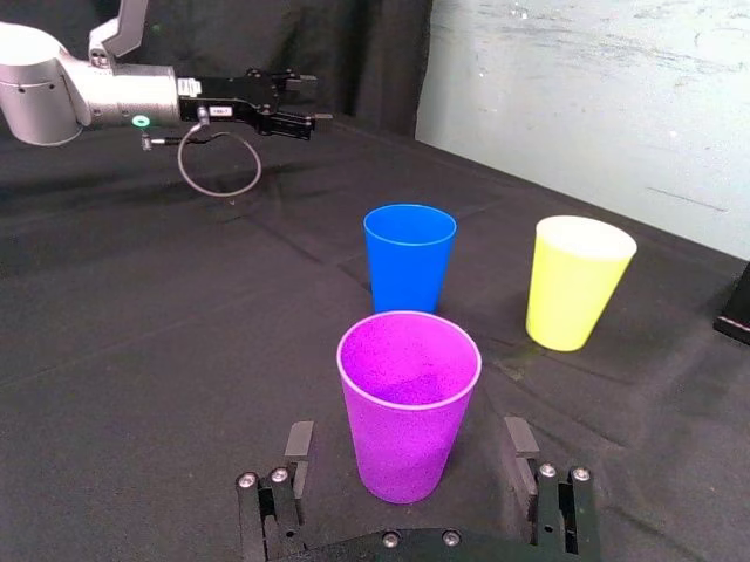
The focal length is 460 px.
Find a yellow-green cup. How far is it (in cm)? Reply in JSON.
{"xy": [560, 316], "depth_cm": 31.4}
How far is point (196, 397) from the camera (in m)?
0.287
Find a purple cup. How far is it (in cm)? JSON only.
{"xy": [410, 365], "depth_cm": 24.7}
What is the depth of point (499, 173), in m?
0.641
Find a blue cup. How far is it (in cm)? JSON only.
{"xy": [413, 278], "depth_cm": 30.6}
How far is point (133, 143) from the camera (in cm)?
70.8
